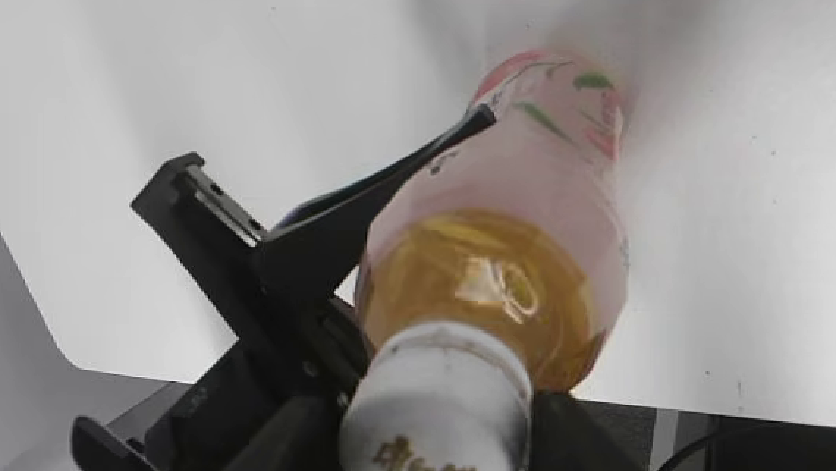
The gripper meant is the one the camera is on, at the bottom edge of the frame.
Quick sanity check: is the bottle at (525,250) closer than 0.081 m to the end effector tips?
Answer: Yes
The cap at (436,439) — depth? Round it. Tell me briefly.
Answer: Approximately 0.11 m.
